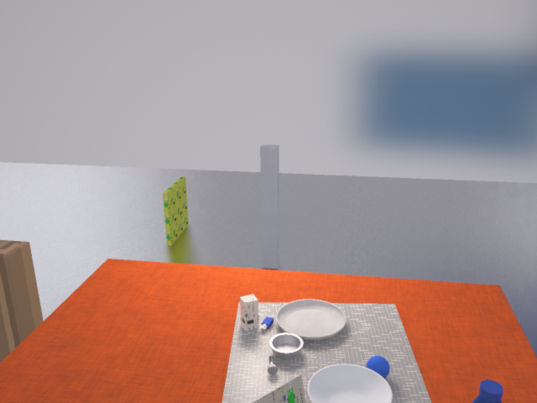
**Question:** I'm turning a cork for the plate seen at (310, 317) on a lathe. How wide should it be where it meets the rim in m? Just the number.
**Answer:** 0.145

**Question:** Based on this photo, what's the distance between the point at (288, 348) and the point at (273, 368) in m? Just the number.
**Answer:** 0.081

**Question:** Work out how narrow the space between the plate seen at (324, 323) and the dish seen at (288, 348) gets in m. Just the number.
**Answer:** 0.006

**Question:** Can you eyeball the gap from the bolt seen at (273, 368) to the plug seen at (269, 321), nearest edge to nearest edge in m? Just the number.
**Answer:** 0.097

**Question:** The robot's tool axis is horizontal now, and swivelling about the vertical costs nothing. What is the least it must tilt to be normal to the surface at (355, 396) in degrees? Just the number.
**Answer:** 90

